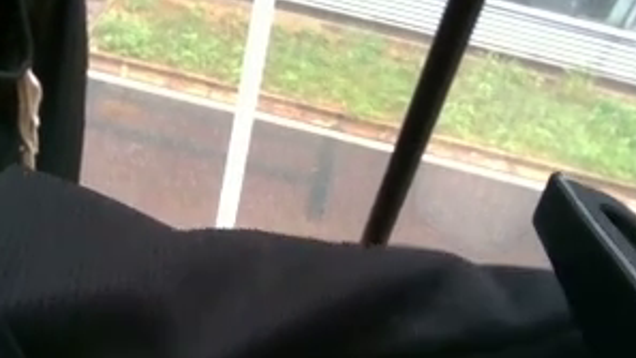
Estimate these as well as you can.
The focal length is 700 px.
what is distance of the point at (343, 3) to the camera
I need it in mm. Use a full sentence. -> Along the camera's viewing axis, the point at (343, 3) is 1031 mm out.
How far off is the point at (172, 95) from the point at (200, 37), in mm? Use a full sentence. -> The 3D distance between the point at (200, 37) and the point at (172, 95) comes to 128 mm.
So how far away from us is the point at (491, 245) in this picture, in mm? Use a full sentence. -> Relative to the camera, the point at (491, 245) sits at a depth of 1309 mm.
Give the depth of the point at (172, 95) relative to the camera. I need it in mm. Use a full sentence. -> Measured from the camera, the point at (172, 95) is 1177 mm away.
